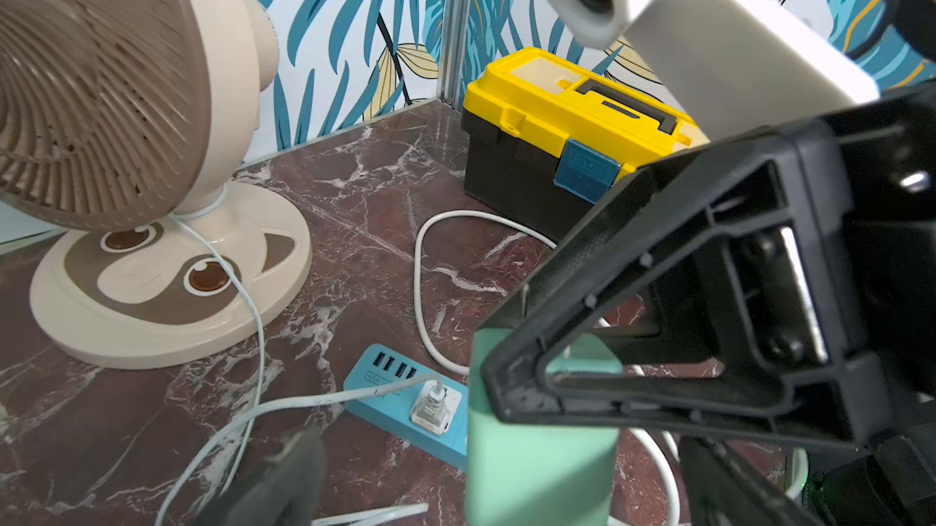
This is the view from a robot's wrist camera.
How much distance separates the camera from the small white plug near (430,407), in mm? Depth: 312 mm.
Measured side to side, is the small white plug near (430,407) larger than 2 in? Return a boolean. False
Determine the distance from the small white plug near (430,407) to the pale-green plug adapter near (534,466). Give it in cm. roughly 24.2 cm
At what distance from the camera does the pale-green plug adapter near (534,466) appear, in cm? 9.5 cm, roughly.
